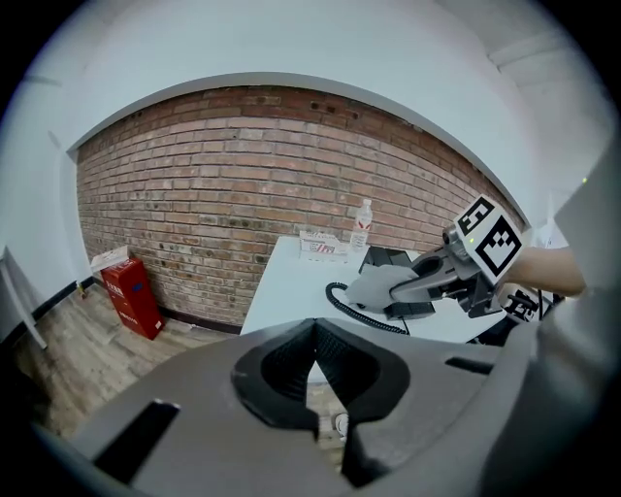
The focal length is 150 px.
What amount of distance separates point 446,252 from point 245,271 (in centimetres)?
81.5

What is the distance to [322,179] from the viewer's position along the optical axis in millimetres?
632

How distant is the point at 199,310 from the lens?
823 mm

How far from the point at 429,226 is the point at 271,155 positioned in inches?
38.16

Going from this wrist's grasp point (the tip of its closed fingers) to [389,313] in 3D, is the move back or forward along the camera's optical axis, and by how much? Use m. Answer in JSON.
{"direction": "forward", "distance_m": 0.139}

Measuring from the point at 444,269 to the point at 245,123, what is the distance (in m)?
0.841

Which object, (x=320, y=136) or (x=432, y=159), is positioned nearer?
(x=320, y=136)

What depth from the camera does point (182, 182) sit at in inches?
22.11

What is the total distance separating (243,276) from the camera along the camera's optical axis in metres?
0.757

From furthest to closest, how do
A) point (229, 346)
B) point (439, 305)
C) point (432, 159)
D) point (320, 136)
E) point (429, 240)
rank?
1. point (429, 240)
2. point (432, 159)
3. point (320, 136)
4. point (439, 305)
5. point (229, 346)

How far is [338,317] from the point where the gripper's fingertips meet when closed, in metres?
0.169

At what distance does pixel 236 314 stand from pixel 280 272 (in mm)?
726

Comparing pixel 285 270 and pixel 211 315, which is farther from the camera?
pixel 211 315

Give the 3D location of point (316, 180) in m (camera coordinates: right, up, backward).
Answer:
(0.023, 0.309, -0.632)

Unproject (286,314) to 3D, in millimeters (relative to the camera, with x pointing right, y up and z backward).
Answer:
(-45, -120, -245)

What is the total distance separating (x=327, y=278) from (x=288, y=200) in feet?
1.393

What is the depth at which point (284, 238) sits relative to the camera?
26.12 inches

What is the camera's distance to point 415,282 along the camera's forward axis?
183 mm

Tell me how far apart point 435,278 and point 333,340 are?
0.567 ft

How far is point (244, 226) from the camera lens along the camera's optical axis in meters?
0.670

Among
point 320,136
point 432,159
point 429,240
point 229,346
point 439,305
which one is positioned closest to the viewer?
point 229,346

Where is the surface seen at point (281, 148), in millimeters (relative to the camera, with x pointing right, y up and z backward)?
(-132, 442, -570)

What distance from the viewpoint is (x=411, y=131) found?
0.569 m

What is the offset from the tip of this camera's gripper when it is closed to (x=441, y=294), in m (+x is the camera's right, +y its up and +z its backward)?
(0.166, -0.010, -0.045)

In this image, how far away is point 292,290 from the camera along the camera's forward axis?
1.030ft

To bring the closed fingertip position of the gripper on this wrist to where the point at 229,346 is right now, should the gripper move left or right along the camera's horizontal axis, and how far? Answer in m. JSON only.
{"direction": "left", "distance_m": 0.049}

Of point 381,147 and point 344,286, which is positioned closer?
point 344,286
